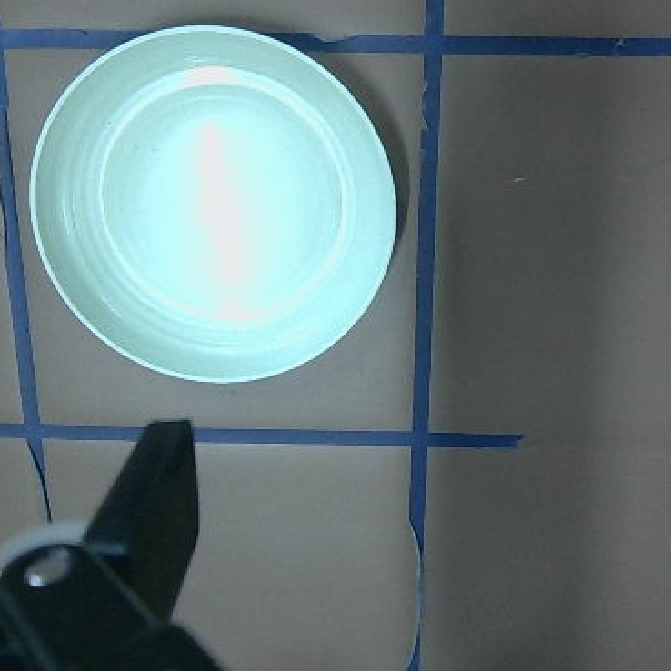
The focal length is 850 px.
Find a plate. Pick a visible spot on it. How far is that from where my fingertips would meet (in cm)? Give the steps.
Where the fingertips would meet: at (448, 439), depth: about 15.9 cm
Plate: at (213, 208), depth: about 47.6 cm
Forward = object depth - fingertip depth = 47.6 - 15.9 = 31.7 cm
Right of the fingertips: about -10.9 cm
Down from the fingertips: about -5.3 cm
Straight-line distance = sqrt(forward^2 + right^2 + down^2) = sqrt(31.7^2 + (-10.9)^2 + (-5.3)^2) = 33.9 cm
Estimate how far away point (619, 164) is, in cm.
47.1
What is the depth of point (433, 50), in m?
0.456
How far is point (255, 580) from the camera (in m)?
0.549
